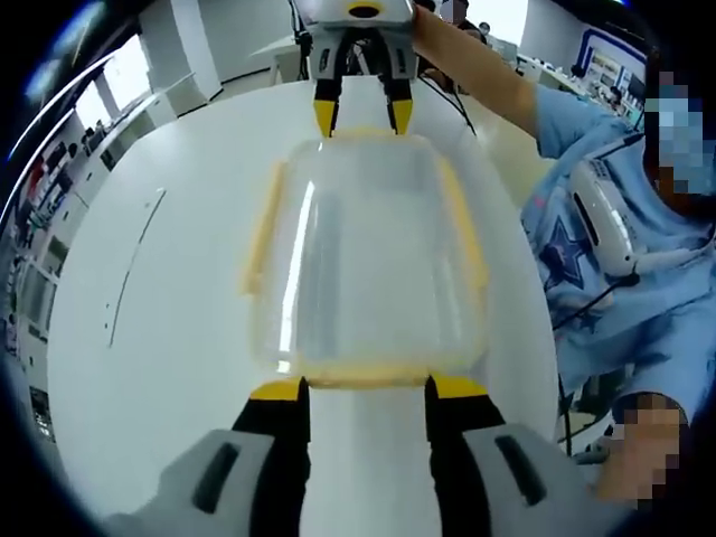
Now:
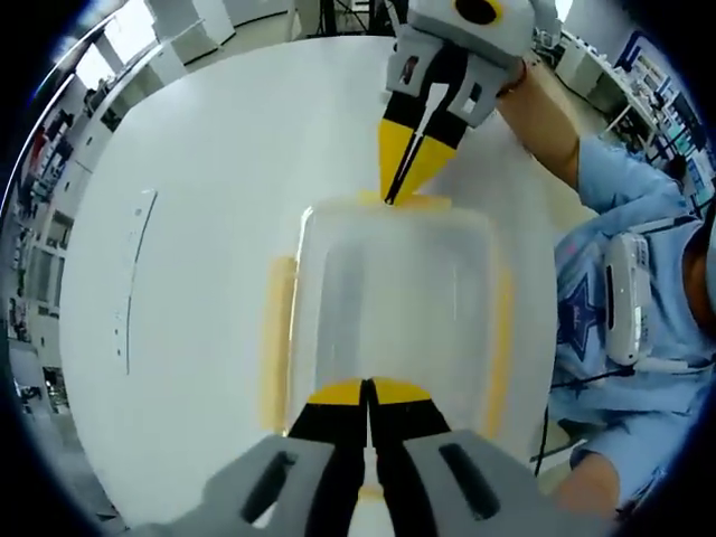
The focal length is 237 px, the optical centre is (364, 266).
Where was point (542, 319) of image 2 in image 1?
[512, 241]
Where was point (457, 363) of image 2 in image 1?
[436, 276]
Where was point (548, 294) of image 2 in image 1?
[512, 222]
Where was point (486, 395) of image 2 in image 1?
[477, 309]
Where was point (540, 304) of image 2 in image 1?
[507, 229]
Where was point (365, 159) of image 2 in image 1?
hidden
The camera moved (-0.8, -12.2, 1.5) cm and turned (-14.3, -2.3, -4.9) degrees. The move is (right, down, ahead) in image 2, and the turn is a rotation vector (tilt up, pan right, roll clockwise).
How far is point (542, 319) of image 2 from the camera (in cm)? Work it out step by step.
Match in image 1: (512, 241)
Lens distortion: too large to triangulate
Depth by eye ≈ 18.9 cm
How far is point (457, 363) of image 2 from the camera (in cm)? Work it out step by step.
Match in image 1: (436, 276)
Lens distortion: too large to triangulate
Depth by eye ≈ 18.5 cm
